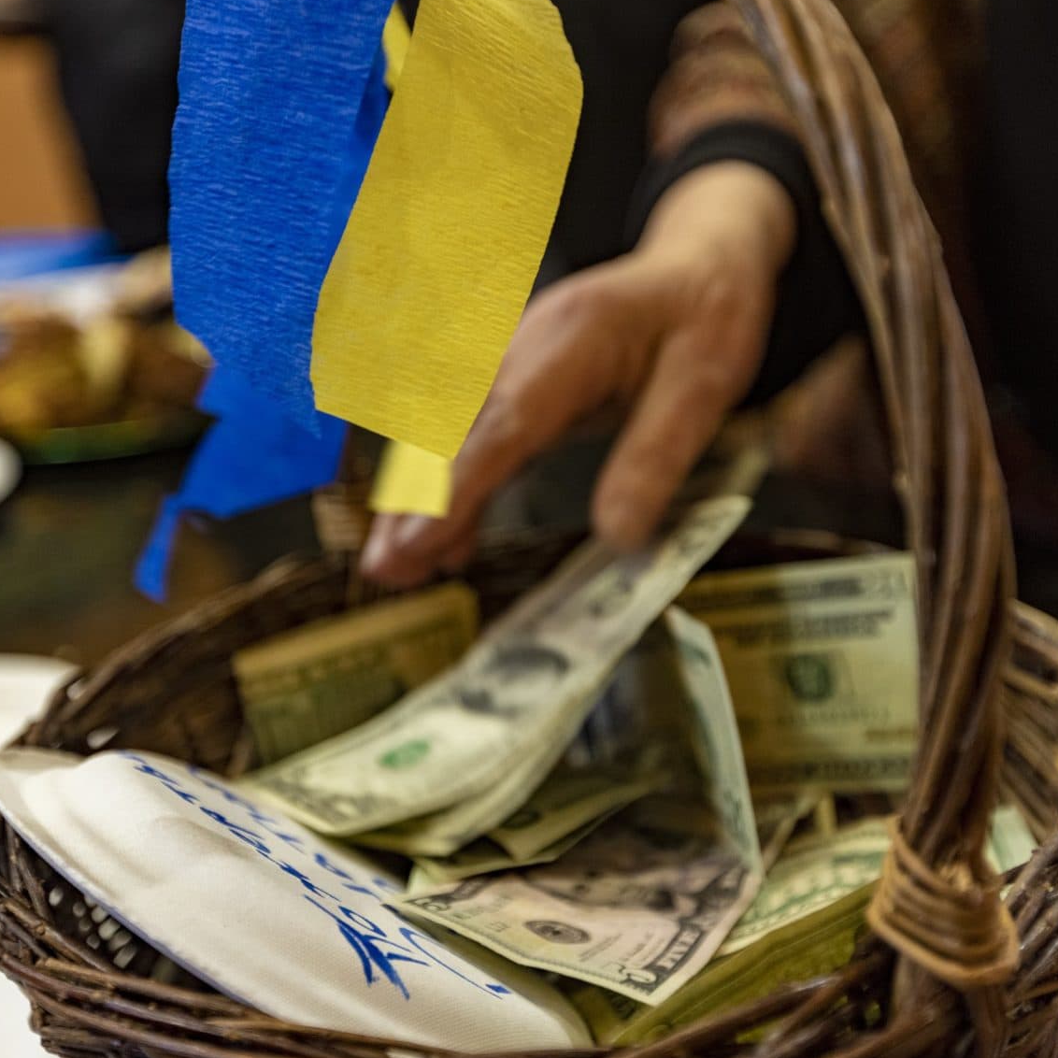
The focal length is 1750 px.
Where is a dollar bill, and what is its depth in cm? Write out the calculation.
Location: (499, 694)
Edge pixels: (316, 827), (750, 504)
Size in pixels = sqrt((750 - 316)^2 + (827 - 504)^2) = 541 px
Real size: about 15.2 cm
Distance = focal length * real size / size in pixels = 1750 * 15.2 / 541 = 49.2 cm
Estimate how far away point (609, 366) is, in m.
0.526
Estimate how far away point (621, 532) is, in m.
0.510
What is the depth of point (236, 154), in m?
0.377
